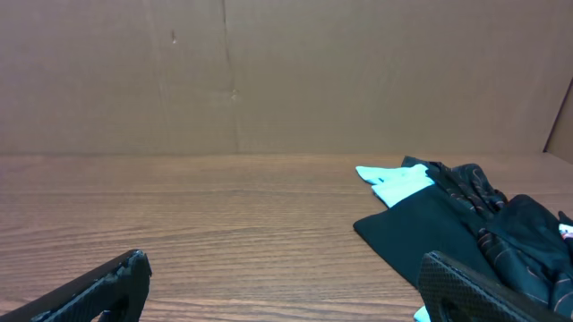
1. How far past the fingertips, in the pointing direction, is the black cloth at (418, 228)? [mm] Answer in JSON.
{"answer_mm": 235}
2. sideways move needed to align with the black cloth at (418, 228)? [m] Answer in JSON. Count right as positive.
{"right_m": 0.17}
